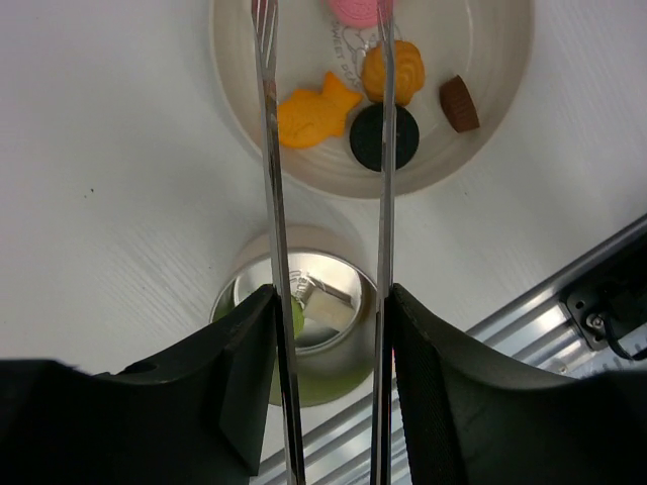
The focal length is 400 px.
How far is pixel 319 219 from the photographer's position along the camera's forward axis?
29.7cm

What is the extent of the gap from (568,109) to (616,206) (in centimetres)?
9.3

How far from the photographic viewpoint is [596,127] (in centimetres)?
29.4

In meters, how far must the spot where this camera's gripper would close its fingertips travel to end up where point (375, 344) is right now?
0.125

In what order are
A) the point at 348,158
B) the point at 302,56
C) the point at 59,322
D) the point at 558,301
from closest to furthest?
the point at 302,56 → the point at 348,158 → the point at 59,322 → the point at 558,301

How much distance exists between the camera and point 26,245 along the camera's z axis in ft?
0.934

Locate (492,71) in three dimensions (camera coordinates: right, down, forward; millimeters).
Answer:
(111, -117, 266)

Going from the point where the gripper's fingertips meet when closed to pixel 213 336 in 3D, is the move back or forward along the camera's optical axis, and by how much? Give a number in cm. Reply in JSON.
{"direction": "back", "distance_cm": 5.5}

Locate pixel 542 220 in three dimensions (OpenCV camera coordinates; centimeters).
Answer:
(17.1, -1.8, 31.3)

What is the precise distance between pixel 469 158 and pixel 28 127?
0.971 ft

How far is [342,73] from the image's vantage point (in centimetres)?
26.3

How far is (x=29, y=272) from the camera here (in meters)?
0.291

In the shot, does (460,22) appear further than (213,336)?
Yes

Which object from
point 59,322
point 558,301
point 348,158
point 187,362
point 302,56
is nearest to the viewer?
point 187,362

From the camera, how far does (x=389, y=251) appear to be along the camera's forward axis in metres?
0.306

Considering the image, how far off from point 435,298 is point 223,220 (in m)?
0.180

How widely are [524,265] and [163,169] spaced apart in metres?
0.290

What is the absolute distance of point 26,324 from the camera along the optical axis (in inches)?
11.94

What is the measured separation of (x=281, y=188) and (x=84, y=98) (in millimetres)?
142

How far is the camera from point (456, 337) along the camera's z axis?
9.3 cm

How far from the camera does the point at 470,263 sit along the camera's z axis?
1.047ft

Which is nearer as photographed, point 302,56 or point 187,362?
point 187,362

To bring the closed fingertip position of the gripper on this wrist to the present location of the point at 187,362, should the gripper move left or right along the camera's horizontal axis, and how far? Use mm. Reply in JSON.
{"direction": "left", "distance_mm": 29}

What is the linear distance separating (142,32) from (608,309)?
1.351 feet

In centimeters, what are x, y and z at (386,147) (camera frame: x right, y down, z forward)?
(3.9, -6.4, 26.3)

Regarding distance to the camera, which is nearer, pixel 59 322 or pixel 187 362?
pixel 187 362

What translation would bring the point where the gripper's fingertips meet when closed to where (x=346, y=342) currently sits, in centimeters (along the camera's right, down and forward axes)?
(1.3, 5.9, 16.2)
